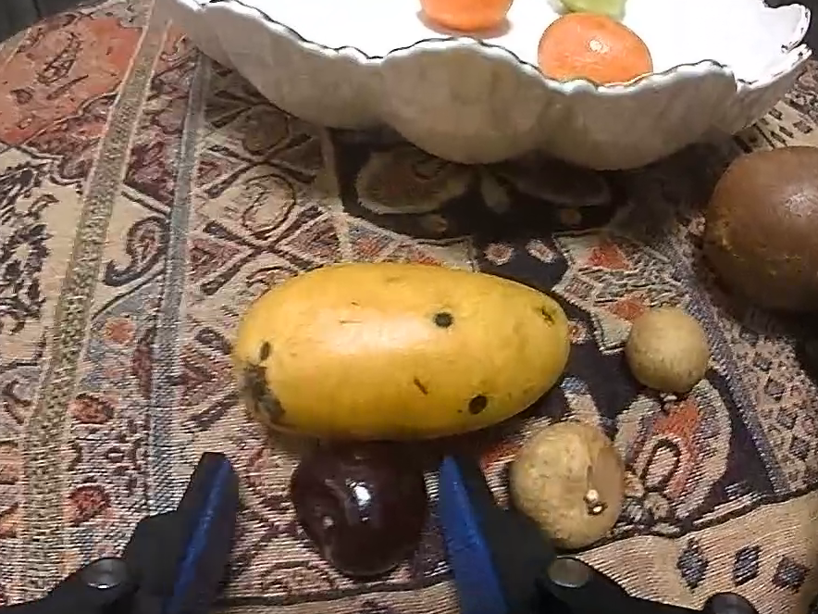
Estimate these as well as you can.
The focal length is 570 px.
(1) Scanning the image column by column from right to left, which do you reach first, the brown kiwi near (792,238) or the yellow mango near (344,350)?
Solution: the brown kiwi
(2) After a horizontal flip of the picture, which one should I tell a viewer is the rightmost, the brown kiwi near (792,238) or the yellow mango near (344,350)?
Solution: the yellow mango
